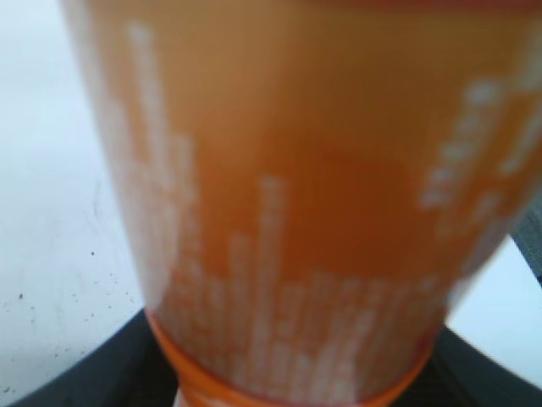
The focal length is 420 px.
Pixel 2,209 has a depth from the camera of 199 mm.
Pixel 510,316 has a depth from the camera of 212 mm.
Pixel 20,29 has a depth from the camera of 320 mm.
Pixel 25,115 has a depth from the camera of 248 mm.
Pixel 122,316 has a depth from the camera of 166 mm.
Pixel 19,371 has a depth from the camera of 149 mm.
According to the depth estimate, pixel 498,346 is 201 mm from the camera.
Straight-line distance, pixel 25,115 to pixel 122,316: 151 mm.
